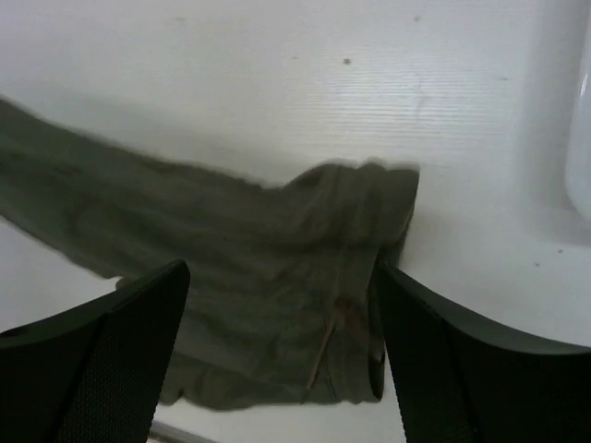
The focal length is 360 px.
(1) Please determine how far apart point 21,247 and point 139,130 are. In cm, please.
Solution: 29.8 centimetres.
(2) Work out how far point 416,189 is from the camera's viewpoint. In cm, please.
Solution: 36.4 centimetres.
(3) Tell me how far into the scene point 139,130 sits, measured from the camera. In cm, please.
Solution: 46.7 centimetres.
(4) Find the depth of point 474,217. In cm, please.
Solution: 35.1 centimetres.
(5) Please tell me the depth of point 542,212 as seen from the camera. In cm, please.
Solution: 33.2 centimetres.
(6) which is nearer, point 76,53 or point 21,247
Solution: Point 76,53.
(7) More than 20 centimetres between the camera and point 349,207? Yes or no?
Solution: Yes.
